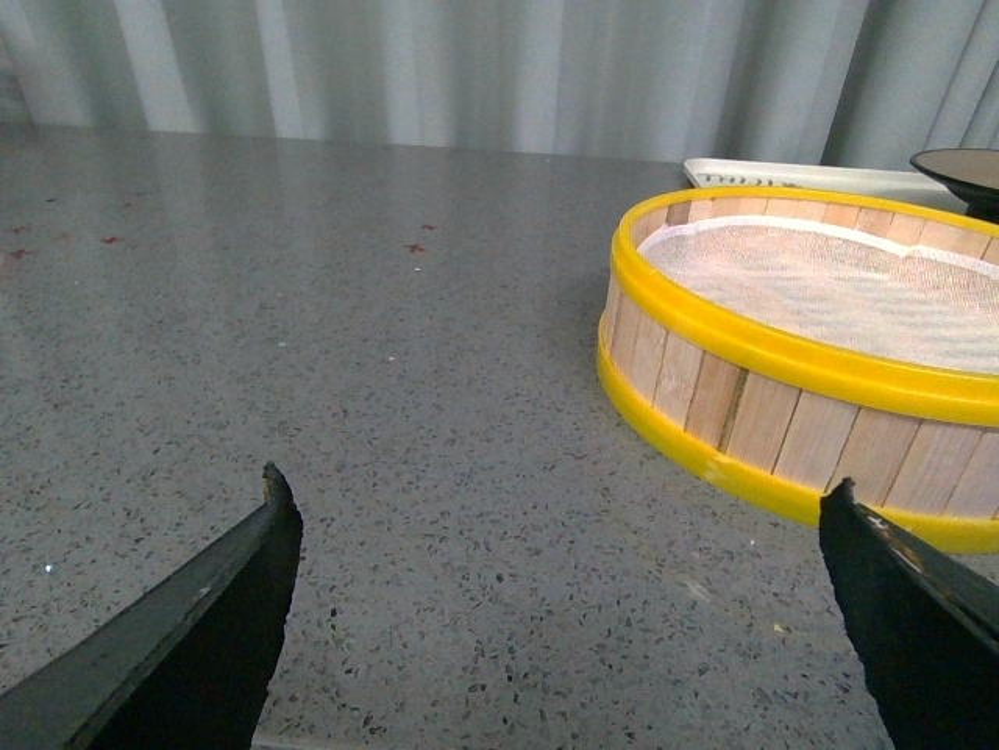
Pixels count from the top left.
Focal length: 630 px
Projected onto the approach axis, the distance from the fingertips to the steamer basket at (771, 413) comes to 4.0 inches.
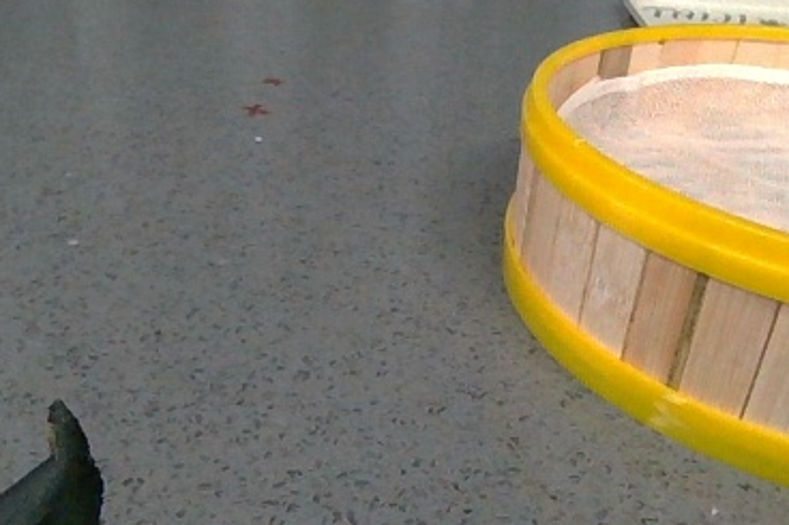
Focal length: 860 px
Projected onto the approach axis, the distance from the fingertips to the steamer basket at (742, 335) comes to 4.0 inches.
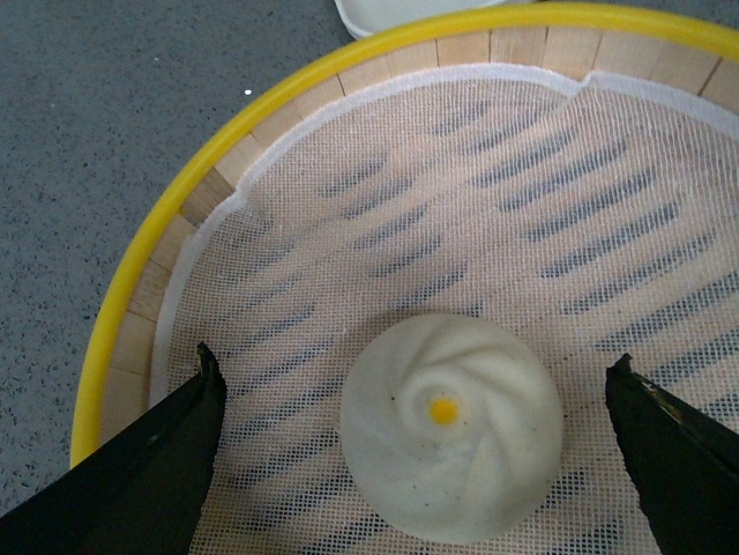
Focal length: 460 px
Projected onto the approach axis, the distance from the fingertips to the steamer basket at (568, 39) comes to 3.3 inches.
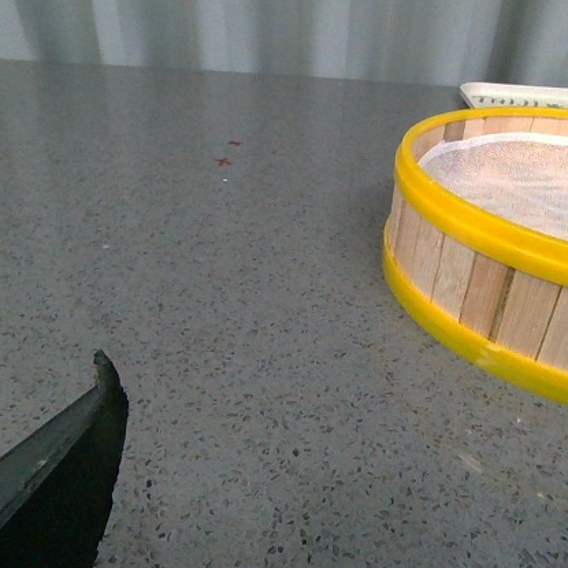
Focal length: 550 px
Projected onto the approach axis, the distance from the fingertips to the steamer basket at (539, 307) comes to 3.9 inches.
